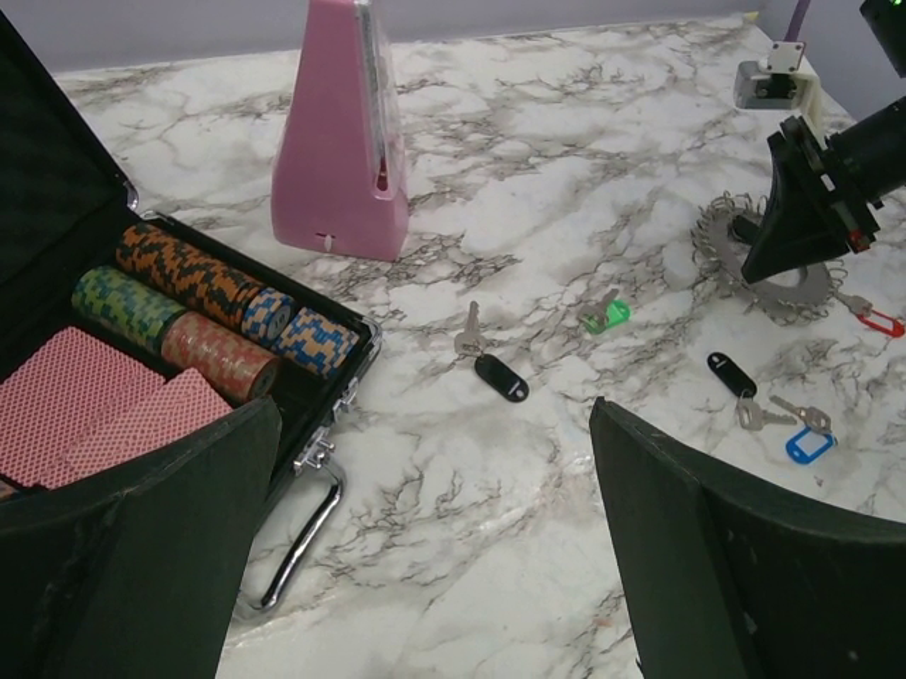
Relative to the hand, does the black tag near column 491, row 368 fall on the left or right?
right
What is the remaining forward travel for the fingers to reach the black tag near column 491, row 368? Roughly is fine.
around 7 inches
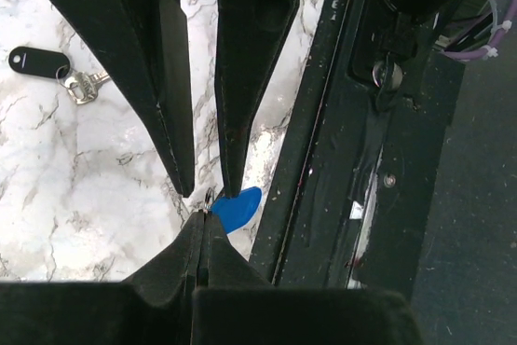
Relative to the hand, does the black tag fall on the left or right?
left
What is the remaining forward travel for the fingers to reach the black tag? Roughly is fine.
around 7 inches
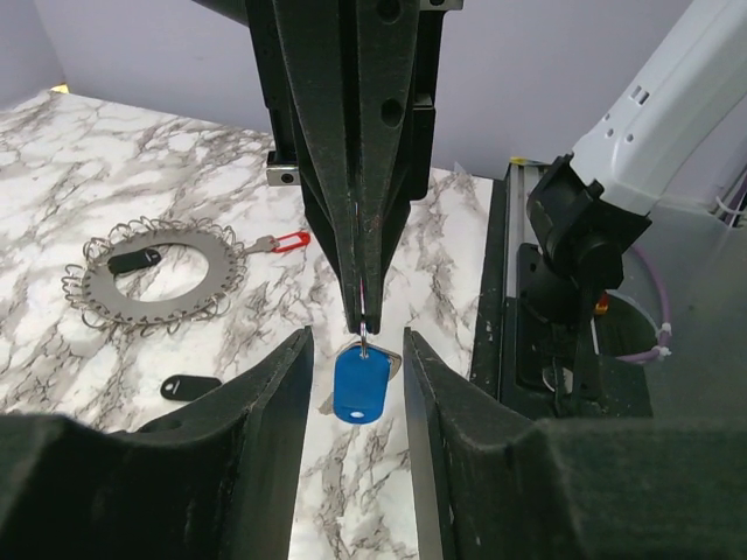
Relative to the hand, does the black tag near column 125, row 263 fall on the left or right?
left
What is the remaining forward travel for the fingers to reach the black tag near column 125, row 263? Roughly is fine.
around 9 inches
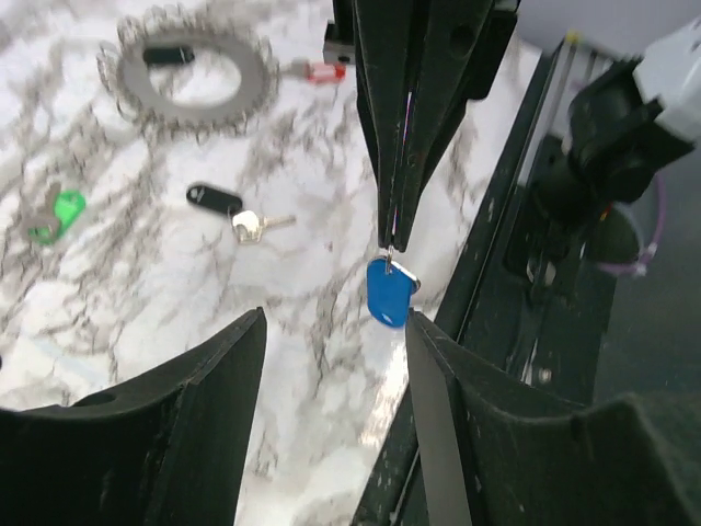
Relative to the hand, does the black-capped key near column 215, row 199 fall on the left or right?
left
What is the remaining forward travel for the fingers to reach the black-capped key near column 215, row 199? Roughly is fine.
around 8 inches
